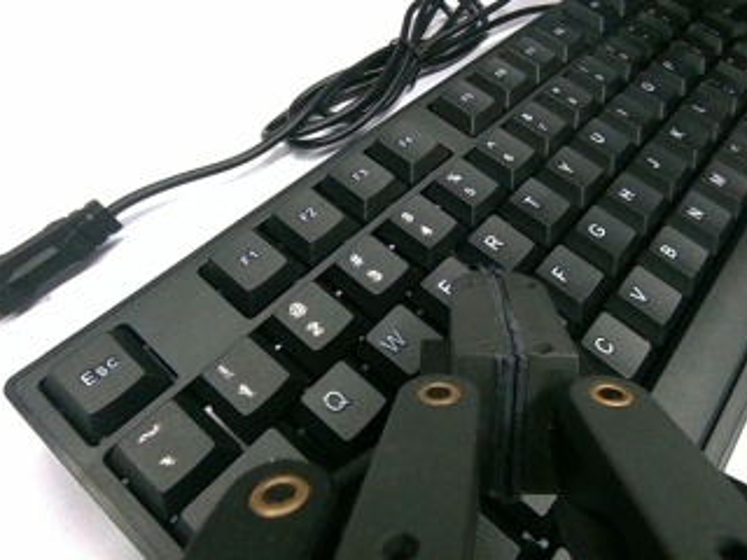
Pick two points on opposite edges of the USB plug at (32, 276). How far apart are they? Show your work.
True span: about 1.3 cm
Edges: (15, 248), (42, 292)
Span in the image = sqrt((42 - 15)^2 + (292 - 248)^2) = 52 px
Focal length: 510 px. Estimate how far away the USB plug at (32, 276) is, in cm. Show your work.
Distance from the camera = focal length * true span / span in the image = 510 * 1.3 / 52 = 12.8 cm
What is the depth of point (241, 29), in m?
0.206
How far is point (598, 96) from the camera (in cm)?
17.6
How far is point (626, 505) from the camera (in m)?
0.053
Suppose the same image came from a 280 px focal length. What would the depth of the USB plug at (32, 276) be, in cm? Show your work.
Distance from the camera = focal length * true span / span in the image = 280 * 1.3 / 52 = 7.0 cm
